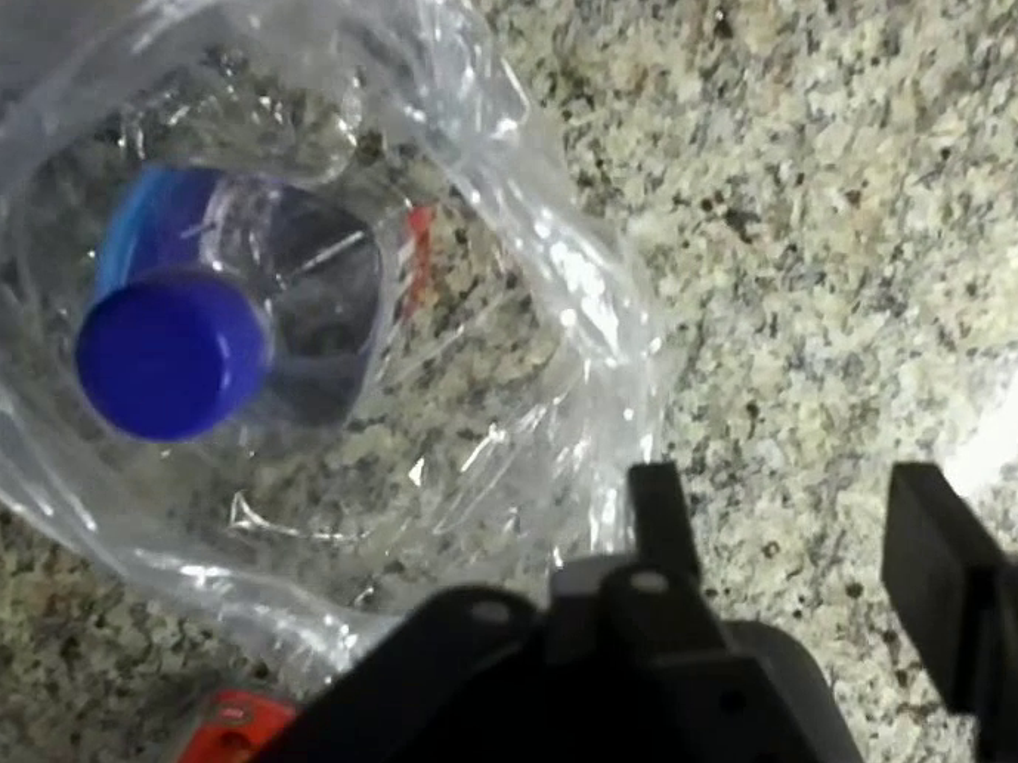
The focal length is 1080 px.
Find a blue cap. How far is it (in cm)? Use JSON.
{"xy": [173, 340], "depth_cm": 19.7}
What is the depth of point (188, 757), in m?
0.357
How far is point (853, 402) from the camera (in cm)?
39.3
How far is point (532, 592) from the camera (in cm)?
41.0
